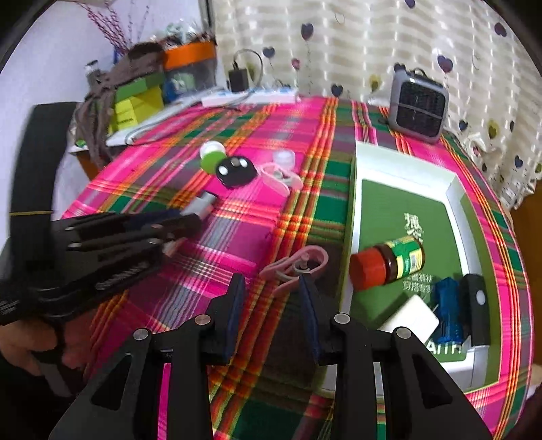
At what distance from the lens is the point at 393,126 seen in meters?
0.32

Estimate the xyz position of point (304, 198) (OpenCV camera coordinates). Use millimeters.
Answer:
(36, -30, 211)

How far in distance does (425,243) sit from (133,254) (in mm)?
229

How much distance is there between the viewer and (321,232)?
0.18 meters

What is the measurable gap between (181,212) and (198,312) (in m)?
0.10

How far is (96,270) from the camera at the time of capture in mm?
69

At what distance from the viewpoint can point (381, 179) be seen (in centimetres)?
21.9

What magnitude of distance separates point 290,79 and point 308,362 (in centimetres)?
80.3

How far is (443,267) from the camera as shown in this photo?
140 millimetres

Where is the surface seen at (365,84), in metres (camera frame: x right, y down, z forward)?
(0.313, -0.467, 0.512)

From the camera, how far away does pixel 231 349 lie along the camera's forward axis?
0.07 metres

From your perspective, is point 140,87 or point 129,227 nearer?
point 129,227

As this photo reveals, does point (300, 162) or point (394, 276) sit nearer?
point (394, 276)

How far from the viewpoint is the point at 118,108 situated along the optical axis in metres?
0.44

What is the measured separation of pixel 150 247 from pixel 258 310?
86 millimetres

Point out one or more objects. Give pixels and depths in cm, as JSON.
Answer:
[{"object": "white block", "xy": [410, 320], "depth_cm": 10.3}, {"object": "pink clip", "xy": [298, 264], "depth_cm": 15.0}, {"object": "green-and-white box", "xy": [352, 203], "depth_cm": 16.2}, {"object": "red-capped jar", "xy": [390, 262], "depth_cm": 12.1}]

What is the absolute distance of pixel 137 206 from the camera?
228 millimetres

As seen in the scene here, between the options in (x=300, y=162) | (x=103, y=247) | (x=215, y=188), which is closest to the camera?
(x=103, y=247)
